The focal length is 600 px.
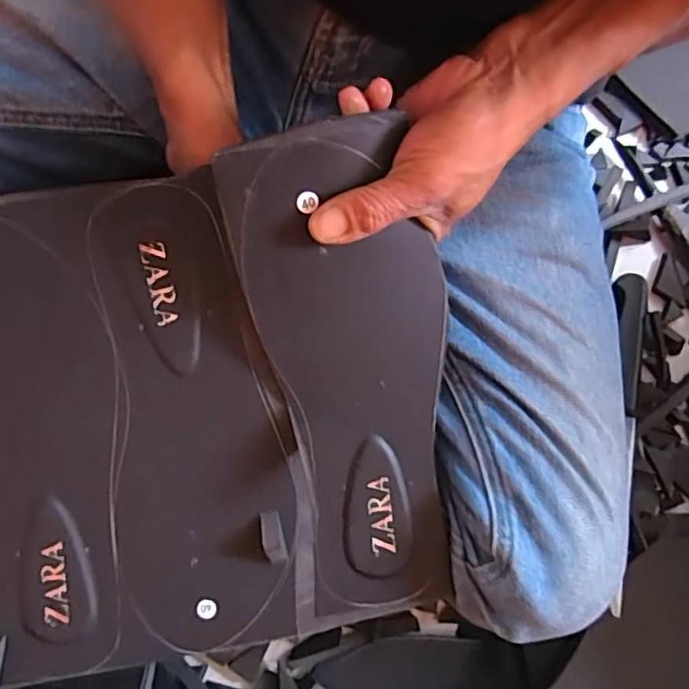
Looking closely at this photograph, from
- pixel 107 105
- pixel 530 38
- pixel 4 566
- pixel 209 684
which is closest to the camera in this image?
pixel 530 38

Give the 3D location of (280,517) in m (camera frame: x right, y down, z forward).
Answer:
(-0.035, 0.096, 0.334)

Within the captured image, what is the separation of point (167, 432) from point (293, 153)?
0.162 m

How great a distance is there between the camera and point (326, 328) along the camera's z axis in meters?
0.316

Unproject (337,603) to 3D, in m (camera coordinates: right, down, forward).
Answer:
(-0.004, 0.147, 0.342)

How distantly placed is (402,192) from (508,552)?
7.48 inches

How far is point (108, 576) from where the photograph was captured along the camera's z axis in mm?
330

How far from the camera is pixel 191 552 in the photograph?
1.090 ft

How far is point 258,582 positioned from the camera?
1.104 ft

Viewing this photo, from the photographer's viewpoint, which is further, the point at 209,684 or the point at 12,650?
the point at 209,684

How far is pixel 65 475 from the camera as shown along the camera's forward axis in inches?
12.77

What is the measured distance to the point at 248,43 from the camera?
37.8cm

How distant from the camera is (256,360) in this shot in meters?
0.323

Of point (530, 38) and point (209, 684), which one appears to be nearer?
point (530, 38)

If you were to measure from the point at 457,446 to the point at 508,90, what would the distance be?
0.608 ft

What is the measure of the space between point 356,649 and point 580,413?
0.230 meters

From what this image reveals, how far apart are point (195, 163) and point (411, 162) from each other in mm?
119

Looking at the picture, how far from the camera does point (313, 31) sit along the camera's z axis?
35.7 centimetres

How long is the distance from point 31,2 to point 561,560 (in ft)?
1.430

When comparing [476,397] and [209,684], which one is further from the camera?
[209,684]

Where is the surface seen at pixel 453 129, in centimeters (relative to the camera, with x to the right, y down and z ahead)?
(5.0, -9.8, 27.5)

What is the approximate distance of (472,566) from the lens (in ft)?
1.082

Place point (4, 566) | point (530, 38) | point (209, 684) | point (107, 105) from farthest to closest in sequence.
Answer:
1. point (209, 684)
2. point (107, 105)
3. point (4, 566)
4. point (530, 38)
